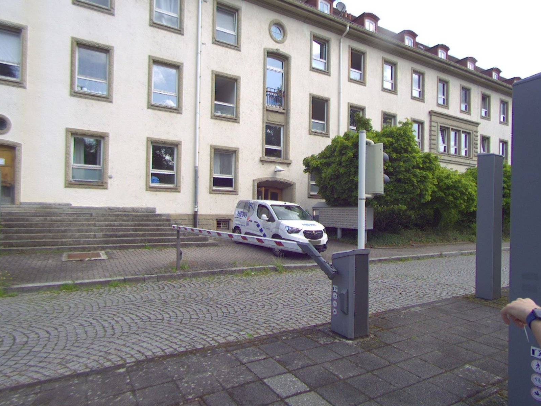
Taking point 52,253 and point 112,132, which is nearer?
point 52,253

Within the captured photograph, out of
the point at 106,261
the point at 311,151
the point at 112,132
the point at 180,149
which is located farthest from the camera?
the point at 311,151

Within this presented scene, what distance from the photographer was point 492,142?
97.1 feet

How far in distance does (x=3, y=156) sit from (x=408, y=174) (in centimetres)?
1556

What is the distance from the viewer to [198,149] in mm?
15686

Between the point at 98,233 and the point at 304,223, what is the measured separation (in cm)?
678

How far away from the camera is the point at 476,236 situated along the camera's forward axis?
536cm

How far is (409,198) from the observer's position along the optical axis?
14.6 meters

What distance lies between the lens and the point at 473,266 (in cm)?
539

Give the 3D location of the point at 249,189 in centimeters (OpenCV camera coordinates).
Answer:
(-111, -66, 1708)

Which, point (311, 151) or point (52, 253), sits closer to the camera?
point (52, 253)

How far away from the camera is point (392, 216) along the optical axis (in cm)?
2068

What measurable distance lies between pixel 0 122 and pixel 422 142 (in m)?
24.8

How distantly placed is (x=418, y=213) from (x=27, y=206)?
21.3 meters

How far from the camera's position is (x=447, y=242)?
1630 centimetres

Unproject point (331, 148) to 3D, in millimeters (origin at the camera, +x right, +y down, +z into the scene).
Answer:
(2780, -2381, 15294)

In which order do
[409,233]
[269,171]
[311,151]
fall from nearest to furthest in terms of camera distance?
[409,233] < [269,171] < [311,151]

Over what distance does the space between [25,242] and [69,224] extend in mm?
1426

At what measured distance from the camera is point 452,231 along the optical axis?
59.5 feet

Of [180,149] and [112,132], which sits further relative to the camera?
[180,149]

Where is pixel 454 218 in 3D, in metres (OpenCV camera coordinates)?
(13.09, 1.07, 24.17)

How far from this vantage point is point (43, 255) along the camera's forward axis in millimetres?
8931

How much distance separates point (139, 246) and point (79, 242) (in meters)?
1.76
